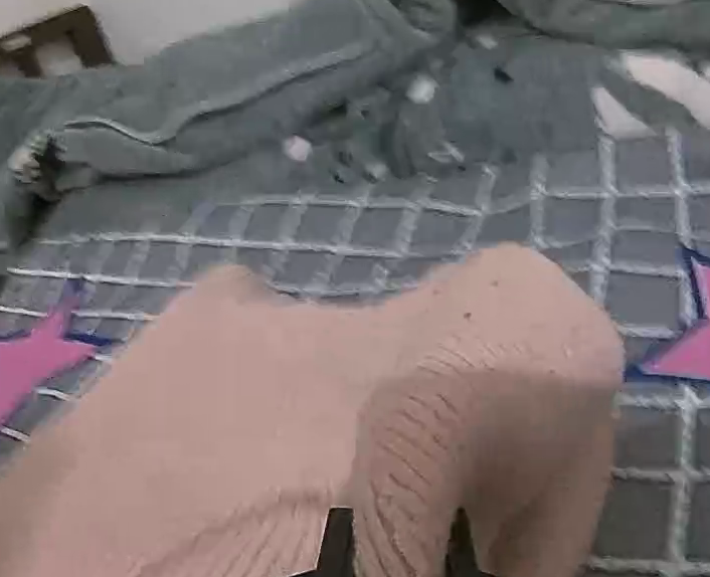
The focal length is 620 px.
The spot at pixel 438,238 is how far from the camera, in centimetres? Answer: 37.5 cm from the camera.
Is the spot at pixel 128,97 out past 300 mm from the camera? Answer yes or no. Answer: Yes
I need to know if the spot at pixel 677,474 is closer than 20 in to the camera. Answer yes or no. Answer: Yes
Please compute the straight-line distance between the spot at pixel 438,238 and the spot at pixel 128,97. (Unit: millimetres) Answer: Somewhere around 424 mm.
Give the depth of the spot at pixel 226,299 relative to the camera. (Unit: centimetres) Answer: 29.5 cm from the camera.
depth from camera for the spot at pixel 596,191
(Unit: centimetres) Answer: Somewhere near 33.9 cm.
